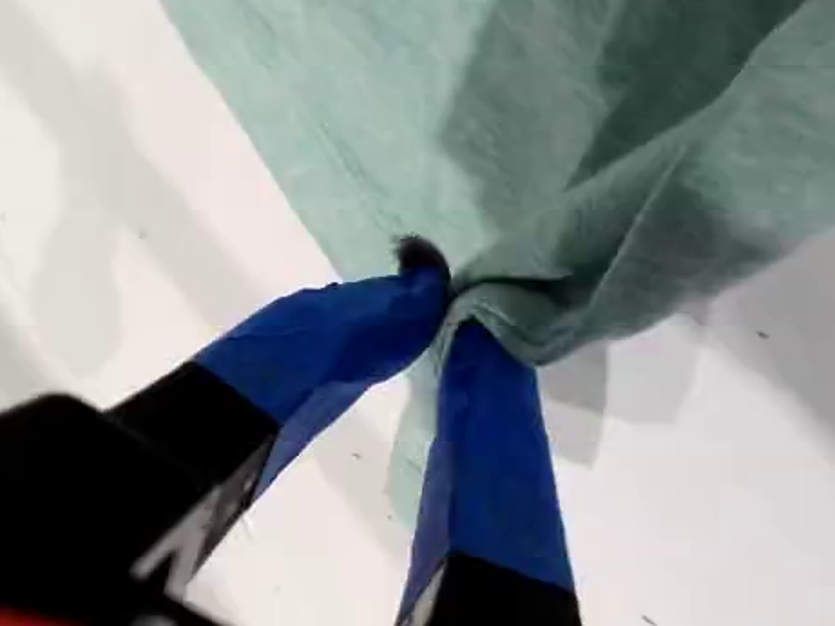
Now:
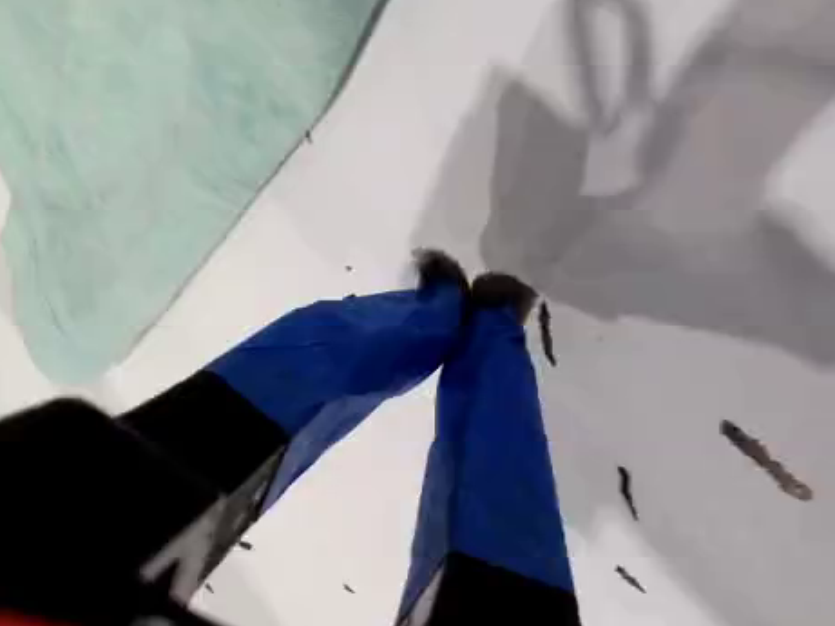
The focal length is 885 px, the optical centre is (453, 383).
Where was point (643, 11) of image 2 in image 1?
out of view
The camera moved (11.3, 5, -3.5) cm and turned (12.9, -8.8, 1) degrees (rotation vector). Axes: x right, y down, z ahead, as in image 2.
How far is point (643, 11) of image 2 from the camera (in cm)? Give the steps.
Match in image 1: out of view, so can't triangulate
Depth ≈ 15.4 cm
